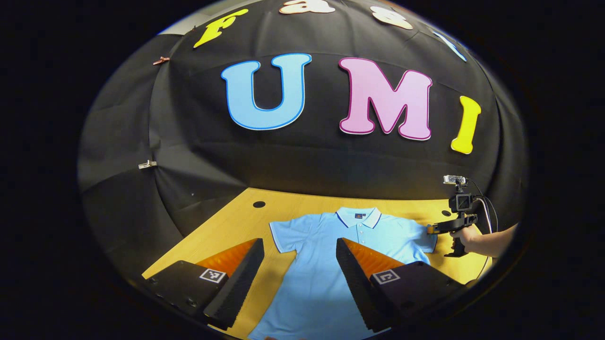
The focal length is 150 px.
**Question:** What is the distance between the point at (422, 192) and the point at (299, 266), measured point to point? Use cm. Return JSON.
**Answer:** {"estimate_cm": 60.4}

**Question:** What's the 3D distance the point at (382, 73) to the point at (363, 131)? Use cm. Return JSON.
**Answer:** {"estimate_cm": 24.6}

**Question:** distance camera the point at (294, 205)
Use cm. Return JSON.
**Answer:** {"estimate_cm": 58.8}

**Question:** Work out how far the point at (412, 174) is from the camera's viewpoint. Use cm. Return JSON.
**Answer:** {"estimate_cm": 49.7}

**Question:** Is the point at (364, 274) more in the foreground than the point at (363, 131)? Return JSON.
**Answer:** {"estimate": true}

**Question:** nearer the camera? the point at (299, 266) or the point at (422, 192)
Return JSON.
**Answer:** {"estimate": "point at (299, 266)"}

